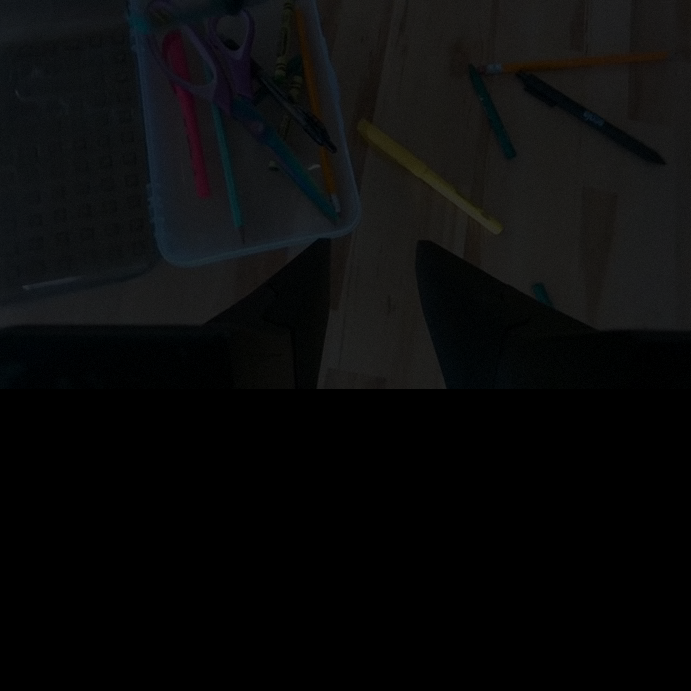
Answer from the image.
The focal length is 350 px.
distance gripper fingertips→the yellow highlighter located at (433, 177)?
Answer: 17.1 cm
